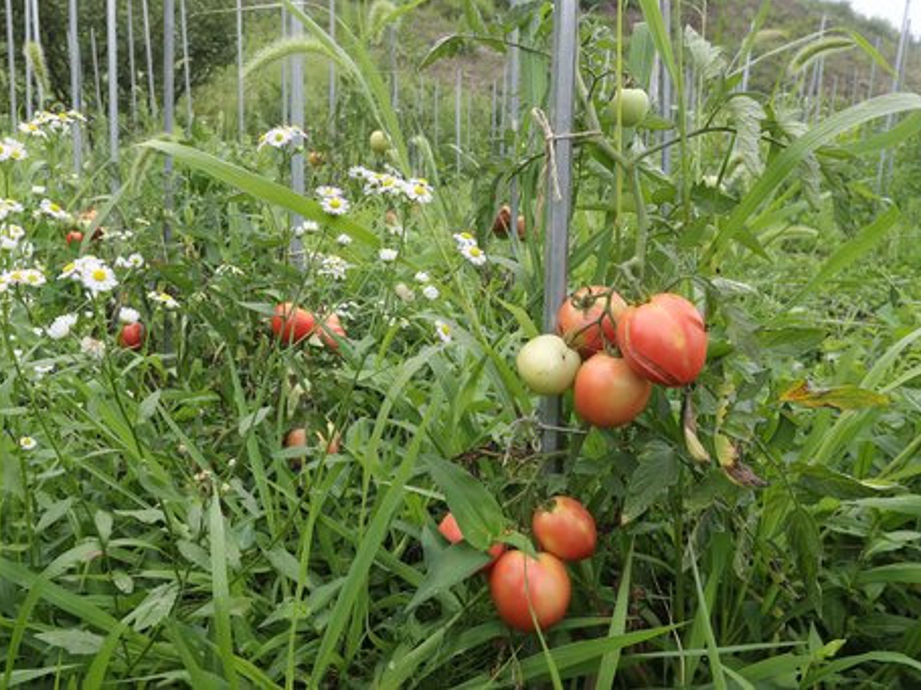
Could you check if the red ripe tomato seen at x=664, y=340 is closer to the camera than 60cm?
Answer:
no
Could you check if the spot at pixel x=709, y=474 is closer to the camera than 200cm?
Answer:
yes
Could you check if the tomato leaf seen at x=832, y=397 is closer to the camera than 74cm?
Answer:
no
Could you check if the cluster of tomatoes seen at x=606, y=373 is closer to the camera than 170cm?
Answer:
yes
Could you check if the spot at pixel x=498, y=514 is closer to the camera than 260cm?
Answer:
yes
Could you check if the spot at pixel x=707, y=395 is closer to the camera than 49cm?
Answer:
no
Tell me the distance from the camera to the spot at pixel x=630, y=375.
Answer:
100.2cm
